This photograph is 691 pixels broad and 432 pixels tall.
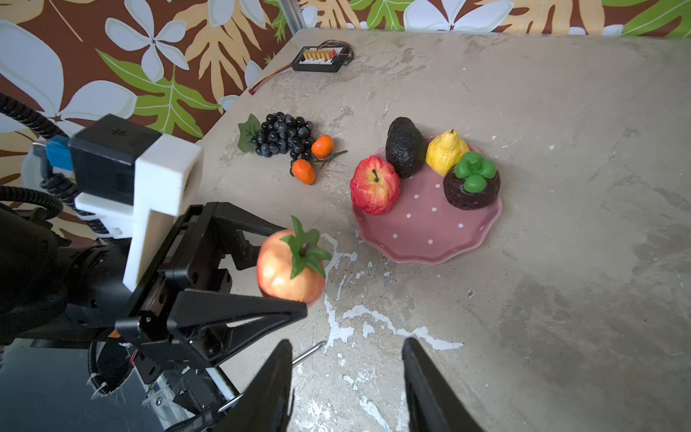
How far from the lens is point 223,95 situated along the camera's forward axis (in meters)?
0.68

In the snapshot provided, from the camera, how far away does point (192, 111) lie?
0.63 m

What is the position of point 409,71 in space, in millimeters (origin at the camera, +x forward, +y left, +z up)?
(492, -131, 272)

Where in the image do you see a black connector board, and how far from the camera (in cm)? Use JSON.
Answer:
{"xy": [321, 58], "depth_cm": 58.8}

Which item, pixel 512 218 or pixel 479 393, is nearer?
pixel 479 393

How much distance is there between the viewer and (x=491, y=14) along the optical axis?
0.48m

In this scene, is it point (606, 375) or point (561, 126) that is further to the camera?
point (561, 126)

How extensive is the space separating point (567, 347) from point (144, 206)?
362 mm

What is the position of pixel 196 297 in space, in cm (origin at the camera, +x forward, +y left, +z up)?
(14.6, 8.9, -4.7)

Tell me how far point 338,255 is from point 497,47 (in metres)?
0.46

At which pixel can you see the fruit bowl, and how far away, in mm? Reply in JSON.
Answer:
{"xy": [430, 231], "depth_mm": 322}

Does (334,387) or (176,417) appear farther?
(176,417)

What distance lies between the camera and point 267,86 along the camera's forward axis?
0.64m

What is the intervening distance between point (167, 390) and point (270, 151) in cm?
38.9

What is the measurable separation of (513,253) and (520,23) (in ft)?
1.46

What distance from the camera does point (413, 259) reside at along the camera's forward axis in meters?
0.29

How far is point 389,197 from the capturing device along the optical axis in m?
0.31

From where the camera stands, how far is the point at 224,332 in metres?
0.17

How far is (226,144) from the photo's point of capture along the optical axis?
1.897ft
